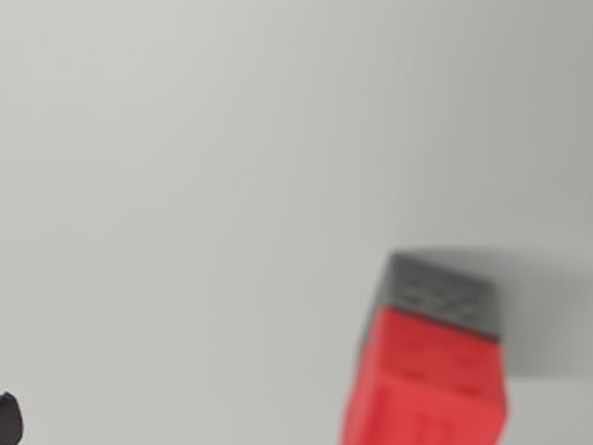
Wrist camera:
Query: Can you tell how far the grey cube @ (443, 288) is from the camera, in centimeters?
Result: approximately 43.1 cm
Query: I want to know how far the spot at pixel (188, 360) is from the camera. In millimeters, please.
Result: approximately 482 mm
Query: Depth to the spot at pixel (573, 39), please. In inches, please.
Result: approximately 15.7 in
